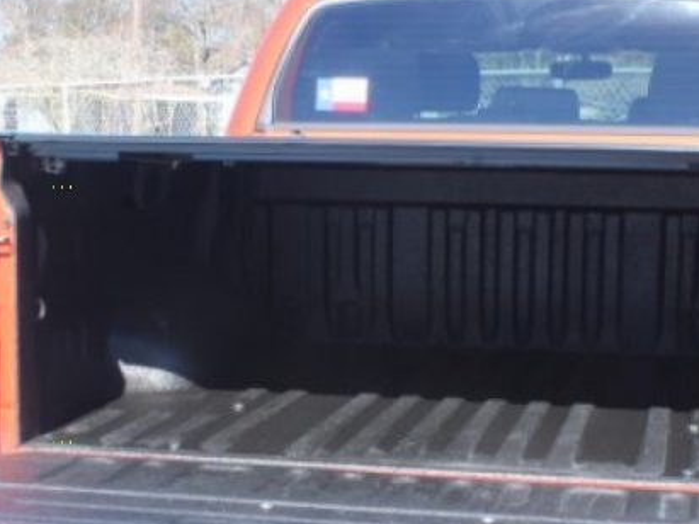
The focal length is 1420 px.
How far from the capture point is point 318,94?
491 cm

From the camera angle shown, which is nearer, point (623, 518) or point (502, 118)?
point (623, 518)

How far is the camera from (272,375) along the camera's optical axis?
4461mm

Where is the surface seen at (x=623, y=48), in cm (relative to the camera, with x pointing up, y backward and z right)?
(70, -467, 89)

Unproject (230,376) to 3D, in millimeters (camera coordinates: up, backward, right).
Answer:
(-353, -4363, -365)

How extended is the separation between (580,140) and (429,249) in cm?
63

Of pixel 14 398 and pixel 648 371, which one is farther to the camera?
pixel 648 371

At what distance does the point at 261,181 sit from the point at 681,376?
1.43 m

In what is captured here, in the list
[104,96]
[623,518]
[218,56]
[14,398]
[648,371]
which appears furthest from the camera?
[218,56]

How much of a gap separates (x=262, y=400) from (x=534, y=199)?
105 cm

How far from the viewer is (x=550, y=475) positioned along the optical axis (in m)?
3.34

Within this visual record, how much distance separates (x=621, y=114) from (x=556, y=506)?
6.29ft

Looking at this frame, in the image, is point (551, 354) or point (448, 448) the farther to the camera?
point (551, 354)

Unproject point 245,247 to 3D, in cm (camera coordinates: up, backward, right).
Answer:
(4, -452, -33)

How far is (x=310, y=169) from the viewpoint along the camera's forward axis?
14.5 feet

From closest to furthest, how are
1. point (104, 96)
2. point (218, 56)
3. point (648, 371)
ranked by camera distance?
point (648, 371) → point (104, 96) → point (218, 56)

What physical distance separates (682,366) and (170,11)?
45370 mm

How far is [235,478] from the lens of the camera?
334cm

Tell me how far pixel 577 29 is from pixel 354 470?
1929 mm

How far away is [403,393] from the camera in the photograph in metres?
4.27

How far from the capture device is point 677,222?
14.2 ft

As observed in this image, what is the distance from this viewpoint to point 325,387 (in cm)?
439

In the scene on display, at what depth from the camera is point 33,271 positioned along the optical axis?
11.7 feet
